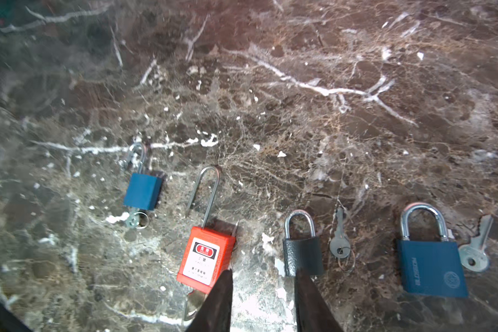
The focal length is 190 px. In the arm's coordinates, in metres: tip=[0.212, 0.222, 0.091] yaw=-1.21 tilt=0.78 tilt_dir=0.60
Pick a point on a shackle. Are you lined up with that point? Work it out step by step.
Shackle: at (414, 206)
Where the gripper would land if lowered straight down: (280, 258)
Gap right in the picture ≈ 0.110 m
Gap up in the picture ≈ 0.039 m
Picture right, in the arm's axes = (cos(yaw), sin(yaw)) = (cos(-1.21), sin(-1.21)) = (0.353, -0.936)
Picture up, in the arm's axes = (-sin(yaw), cos(yaw)) = (0.936, 0.353)
Move = gap right × picture right + gap up × picture up = 0.110 × (0.353, -0.936) + 0.039 × (0.936, 0.353) = (0.075, -0.089) m
Target = tip + move = (0.212, 0.222) + (0.075, -0.089) = (0.287, 0.133) m
Length of the move = √(0.075² + (-0.089)²) = 0.116 m
Lined up (within 0.02 m)? 0.116 ≥ 0.02, so no
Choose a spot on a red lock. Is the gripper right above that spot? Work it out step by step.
Red lock: at (209, 246)
Where the gripper would land if lowered straight down: (280, 258)
Gap right in the picture ≈ -0.059 m
Gap up in the picture ≈ 0.011 m
Picture right, in the arm's axes = (cos(yaw), sin(yaw)) = (cos(-1.21), sin(-1.21)) = (0.353, -0.936)
Picture up, in the arm's axes = (-sin(yaw), cos(yaw)) = (0.936, 0.353)
Move = gap right × picture right + gap up × picture up = -0.059 × (0.353, -0.936) + 0.011 × (0.936, 0.353) = (-0.011, 0.059) m
Target = tip + move = (0.212, 0.222) + (-0.011, 0.059) = (0.201, 0.281) m
Length of the move = √((-0.011)² + 0.059²) = 0.060 m
Lined up (within 0.02 m)? 0.060 ≥ 0.02, so no
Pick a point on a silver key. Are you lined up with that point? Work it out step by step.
Silver key: at (474, 258)
Where the gripper would land if lowered straight down: (280, 258)
Gap right in the picture ≈ 0.146 m
Gap up in the picture ≈ 0.003 m
Picture right, in the arm's axes = (cos(yaw), sin(yaw)) = (cos(-1.21), sin(-1.21)) = (0.353, -0.936)
Picture up, in the arm's axes = (-sin(yaw), cos(yaw)) = (0.936, 0.353)
Move = gap right × picture right + gap up × picture up = 0.146 × (0.353, -0.936) + 0.003 × (0.936, 0.353) = (0.054, -0.136) m
Target = tip + move = (0.212, 0.222) + (0.054, -0.136) = (0.266, 0.086) m
Length of the move = √(0.054² + (-0.136)²) = 0.146 m
Lined up (within 0.02 m)? 0.146 ≥ 0.02, so no
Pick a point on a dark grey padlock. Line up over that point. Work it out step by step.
Dark grey padlock: at (301, 250)
Where the gripper would land if lowered straight down: (280, 258)
Gap right in the picture ≈ 0.020 m
Gap up in the picture ≈ 0.007 m
Picture right, in the arm's axes = (cos(yaw), sin(yaw)) = (cos(-1.21), sin(-1.21)) = (0.353, -0.936)
Picture up, in the arm's axes = (-sin(yaw), cos(yaw)) = (0.936, 0.353)
Move = gap right × picture right + gap up × picture up = 0.020 × (0.353, -0.936) + 0.007 × (0.936, 0.353) = (0.014, -0.016) m
Target = tip + move = (0.212, 0.222) + (0.014, -0.016) = (0.226, 0.206) m
Length of the move = √(0.014² + (-0.016)²) = 0.021 m
Already lined up (within 0.02 m)? 0.021 ≥ 0.02, so no
